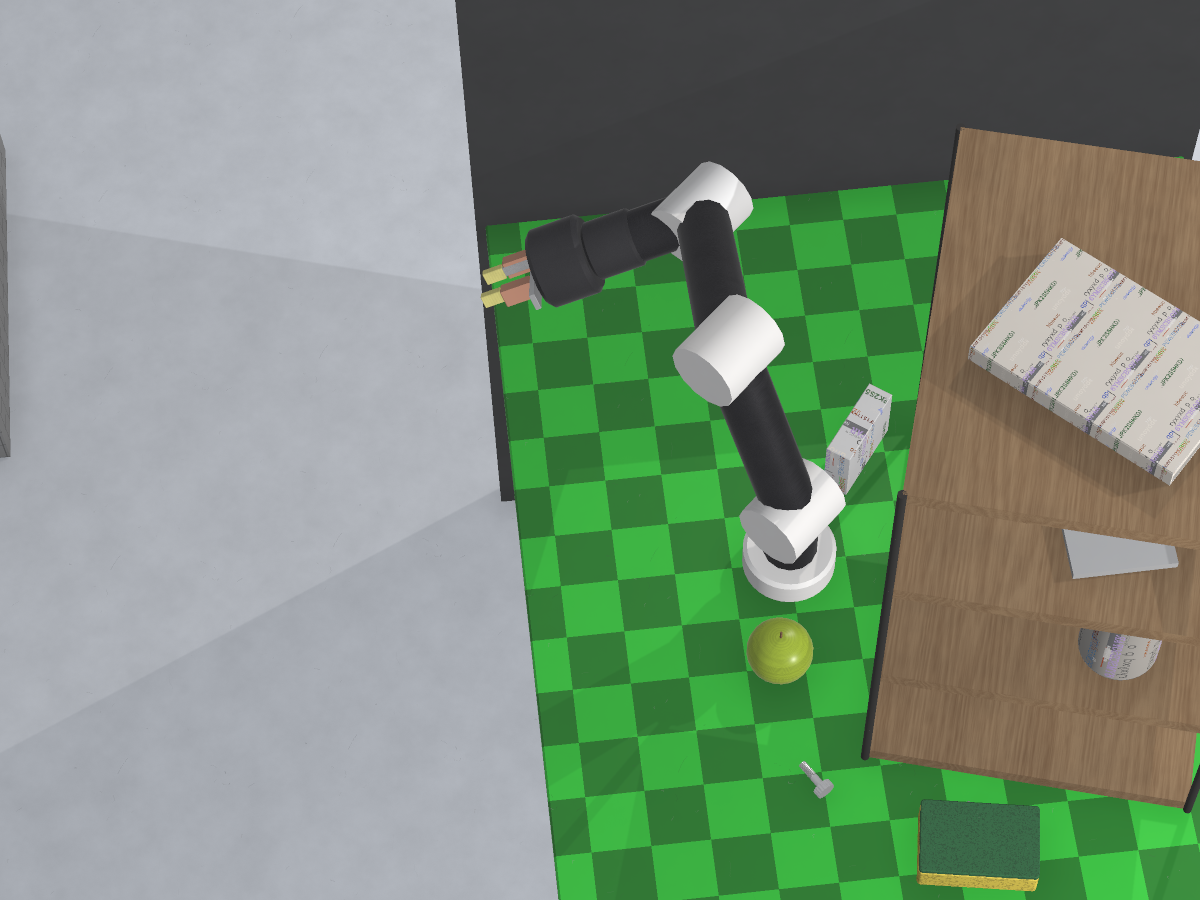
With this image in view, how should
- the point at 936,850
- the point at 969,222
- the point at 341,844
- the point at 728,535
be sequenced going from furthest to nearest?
the point at 341,844, the point at 728,535, the point at 936,850, the point at 969,222

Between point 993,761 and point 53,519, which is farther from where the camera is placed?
point 53,519

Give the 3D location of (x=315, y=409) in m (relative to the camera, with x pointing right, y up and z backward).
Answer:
(-0.362, 0.052, -3.923)

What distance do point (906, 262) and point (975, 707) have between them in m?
0.531

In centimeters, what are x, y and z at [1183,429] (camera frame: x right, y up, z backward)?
(48.2, 1.7, -254.8)

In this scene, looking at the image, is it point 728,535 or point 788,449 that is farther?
point 728,535

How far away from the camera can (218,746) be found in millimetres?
3693

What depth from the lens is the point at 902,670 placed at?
2.842 meters

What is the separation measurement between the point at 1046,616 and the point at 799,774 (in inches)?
15.98

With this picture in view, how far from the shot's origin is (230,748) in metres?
3.691

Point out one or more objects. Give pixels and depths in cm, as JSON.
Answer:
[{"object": "book", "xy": [1102, 358], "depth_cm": 258.3}, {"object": "box", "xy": [858, 437], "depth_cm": 309.6}]

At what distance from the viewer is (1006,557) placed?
8.877 feet

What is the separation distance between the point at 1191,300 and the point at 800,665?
23.22 inches

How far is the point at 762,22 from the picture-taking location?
10.042 ft

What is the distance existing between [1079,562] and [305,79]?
1.801 meters

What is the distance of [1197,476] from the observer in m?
2.548

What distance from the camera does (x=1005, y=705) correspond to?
301.0 centimetres

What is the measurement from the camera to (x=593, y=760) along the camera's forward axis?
9.861 ft
